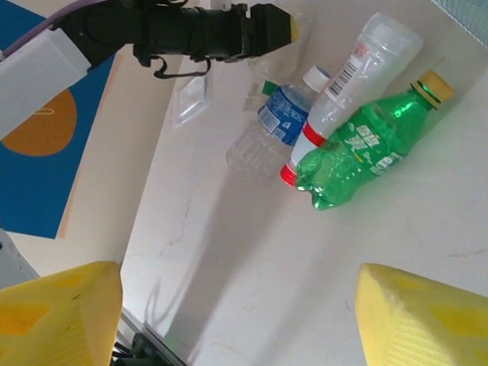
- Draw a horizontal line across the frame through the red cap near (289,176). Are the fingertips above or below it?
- The fingertips appear below the red cap near (289,176) in the frame.
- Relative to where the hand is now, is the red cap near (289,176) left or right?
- Right, no doubt.
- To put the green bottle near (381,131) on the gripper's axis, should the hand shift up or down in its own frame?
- Go down.
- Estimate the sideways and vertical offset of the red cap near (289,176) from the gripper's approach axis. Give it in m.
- The gripper should go 0.059 m to the right and 0.161 m down.
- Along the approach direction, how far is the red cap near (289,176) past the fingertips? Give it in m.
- Approx. 0.308 m.
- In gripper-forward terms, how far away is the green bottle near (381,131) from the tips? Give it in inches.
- I'd say 9.3 in.
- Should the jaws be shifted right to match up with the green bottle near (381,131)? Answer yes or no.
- Yes.
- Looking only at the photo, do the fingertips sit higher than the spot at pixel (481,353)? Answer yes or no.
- Yes.
